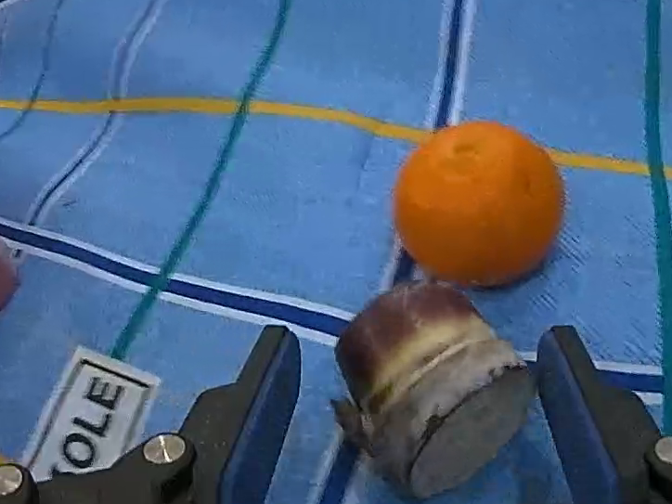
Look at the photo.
A string stretched from the orange located at (x=478, y=200) to the pale cut-faced fruit located at (x=442, y=393) would measure 2.2 inches.
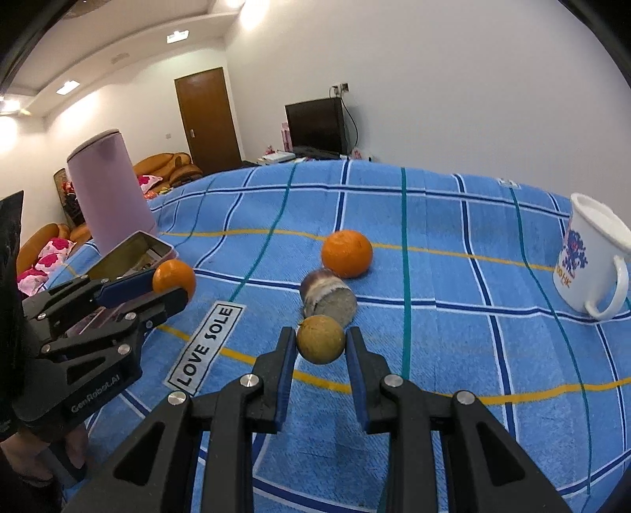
A string stretched from the grey label reading LOVE SOLE located at (x=189, y=371) to the dull yellow-brown round fruit located at (x=320, y=341) would measure 4.7 inches.
